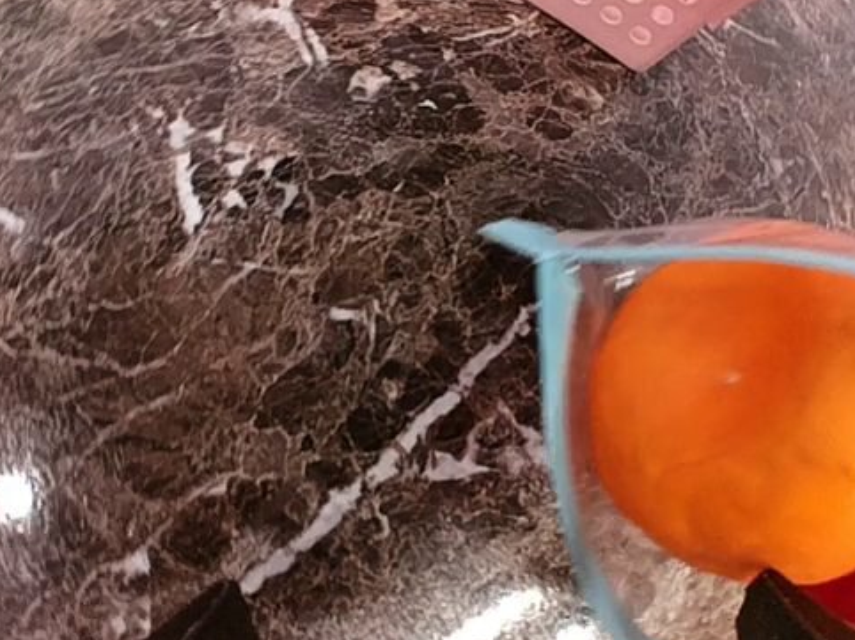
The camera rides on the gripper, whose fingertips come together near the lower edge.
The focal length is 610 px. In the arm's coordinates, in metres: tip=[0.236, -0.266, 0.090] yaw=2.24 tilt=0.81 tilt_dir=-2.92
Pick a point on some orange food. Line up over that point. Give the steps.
Orange food: pixel (777, 406)
Spot straight below the gripper: (384, 558)
Error right in the image ≈ 0.038 m
Error up in the image ≈ 0.032 m
Image right, in the arm's axes = (cos(yaw), sin(yaw)) = (cos(2.24), sin(2.24)) = (-0.620, 0.784)
Image up, in the arm's axes = (-sin(yaw), cos(yaw)) = (-0.784, -0.620)
Move = error right × image right + error up × image up = 0.038 × (-0.620, 0.784) + 0.032 × (-0.784, -0.620) = (-0.049, 0.010) m
Goal = tip + move = (0.236, -0.266) + (-0.049, 0.010) = (0.187, -0.256) m
Length of the move = √((-0.049)² + 0.010²) = 0.050 m
Lined up already (within 0.02 m)? 0.050 ≥ 0.02, so no
